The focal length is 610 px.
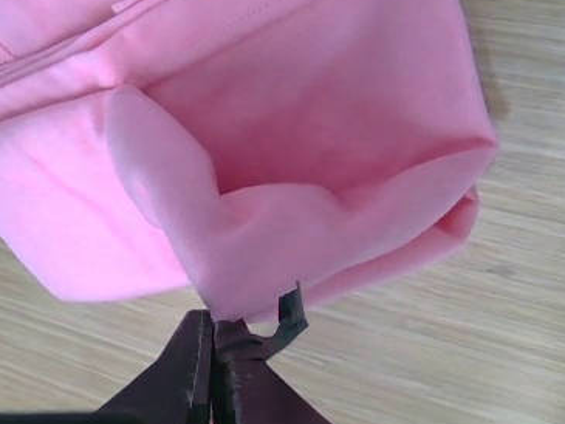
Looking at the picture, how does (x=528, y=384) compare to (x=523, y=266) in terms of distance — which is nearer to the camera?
(x=523, y=266)

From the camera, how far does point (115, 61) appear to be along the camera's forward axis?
0.210 m

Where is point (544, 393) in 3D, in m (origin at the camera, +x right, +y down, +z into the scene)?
(0.110, 0.077, 0.262)

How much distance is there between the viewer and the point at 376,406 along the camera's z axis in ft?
0.984

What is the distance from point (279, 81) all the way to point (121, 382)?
236mm

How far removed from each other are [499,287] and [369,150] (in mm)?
80

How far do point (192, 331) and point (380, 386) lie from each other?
0.191m

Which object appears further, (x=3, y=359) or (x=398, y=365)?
(x=3, y=359)

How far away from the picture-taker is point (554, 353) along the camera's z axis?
0.821ft

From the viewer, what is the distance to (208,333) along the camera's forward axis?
0.121 m

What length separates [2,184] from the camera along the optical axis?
24.8 cm

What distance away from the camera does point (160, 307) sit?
314 millimetres

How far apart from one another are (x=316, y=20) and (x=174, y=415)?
0.487ft

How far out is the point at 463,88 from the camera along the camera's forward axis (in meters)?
0.194

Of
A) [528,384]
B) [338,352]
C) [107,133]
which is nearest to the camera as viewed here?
[107,133]

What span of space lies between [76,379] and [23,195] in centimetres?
17.6

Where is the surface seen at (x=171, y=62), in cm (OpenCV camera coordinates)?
(-3.9, -5.1, 21.0)

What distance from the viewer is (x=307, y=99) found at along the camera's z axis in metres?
0.211

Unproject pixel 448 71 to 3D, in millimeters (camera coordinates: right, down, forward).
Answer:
(50, -43, 193)

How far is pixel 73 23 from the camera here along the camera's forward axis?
0.739ft

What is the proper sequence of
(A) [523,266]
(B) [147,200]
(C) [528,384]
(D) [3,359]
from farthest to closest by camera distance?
(D) [3,359] → (C) [528,384] → (A) [523,266] → (B) [147,200]

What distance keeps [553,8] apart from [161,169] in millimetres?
124
